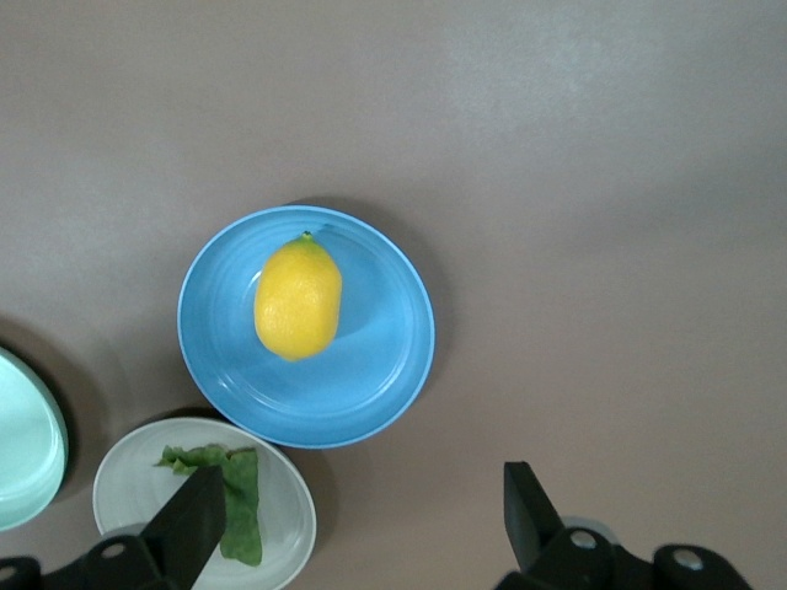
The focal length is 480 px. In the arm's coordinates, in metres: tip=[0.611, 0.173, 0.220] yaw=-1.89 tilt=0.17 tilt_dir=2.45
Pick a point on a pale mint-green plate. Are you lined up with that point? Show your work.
Pale mint-green plate: at (33, 439)
Spot straight below the gripper: (396, 300)
Offset right in the image ≈ -0.323 m
Offset up in the image ≈ -0.128 m
Image right, in the arm's axes = (cos(yaw), sin(yaw)) = (cos(-1.89), sin(-1.89)) = (-0.314, -0.949)
Image up, in the arm's axes = (-sin(yaw), cos(yaw)) = (0.949, -0.314)
Move = offset right × image right + offset up × image up = -0.323 × (-0.314, -0.949) + (-0.128) × (0.949, -0.314) = (-0.020, 0.347) m
New position = tip + move = (0.611, 0.173) + (-0.020, 0.347) = (0.591, 0.520) m
Length of the move = √((-0.020)² + 0.347²) = 0.348 m
Lined up (within 0.02 m)? 0.348 ≥ 0.02, so no
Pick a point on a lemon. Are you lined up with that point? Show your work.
Lemon: at (299, 289)
Spot straight below the gripper: (396, 300)
Offset right in the image ≈ -0.061 m
Offset up in the image ≈ 0.023 m
Image right, in the arm's axes = (cos(yaw), sin(yaw)) = (cos(-1.89), sin(-1.89)) = (-0.314, -0.949)
Image up, in the arm's axes = (-sin(yaw), cos(yaw)) = (0.949, -0.314)
Move = offset right × image right + offset up × image up = -0.061 × (-0.314, -0.949) + 0.023 × (0.949, -0.314) = (0.041, 0.051) m
New position = tip + move = (0.611, 0.173) + (0.041, 0.051) = (0.652, 0.224) m
Length of the move = √(0.041² + 0.051²) = 0.065 m
Lined up (within 0.02 m)? 0.065 ≥ 0.02, so no
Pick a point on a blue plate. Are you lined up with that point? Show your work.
Blue plate: at (335, 398)
Spot straight below the gripper: (396, 300)
Offset right in the image ≈ -0.051 m
Offset up in the image ≈ -0.081 m
Image right, in the arm's axes = (cos(yaw), sin(yaw)) = (cos(-1.89), sin(-1.89)) = (-0.314, -0.949)
Image up, in the arm's axes = (-sin(yaw), cos(yaw)) = (0.949, -0.314)
Move = offset right × image right + offset up × image up = -0.051 × (-0.314, -0.949) + (-0.081) × (0.949, -0.314) = (-0.061, 0.074) m
New position = tip + move = (0.611, 0.173) + (-0.061, 0.074) = (0.550, 0.247) m
Length of the move = √((-0.061)² + 0.074²) = 0.096 m
Lined up (within 0.02 m)? 0.096 ≥ 0.02, so no
